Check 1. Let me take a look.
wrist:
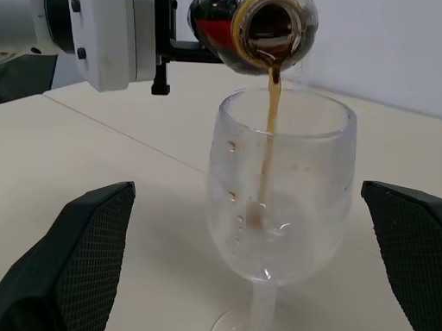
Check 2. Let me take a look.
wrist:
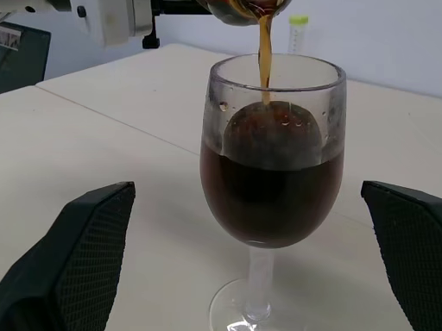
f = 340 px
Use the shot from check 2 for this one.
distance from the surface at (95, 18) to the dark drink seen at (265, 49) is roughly 8 cm
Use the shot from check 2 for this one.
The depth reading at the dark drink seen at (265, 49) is 16 cm.
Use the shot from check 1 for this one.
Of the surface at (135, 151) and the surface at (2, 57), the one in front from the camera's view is the surface at (2, 57).
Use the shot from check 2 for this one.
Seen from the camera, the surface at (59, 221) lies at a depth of 7 cm.
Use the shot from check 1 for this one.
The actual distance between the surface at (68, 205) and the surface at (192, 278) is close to 22 cm.
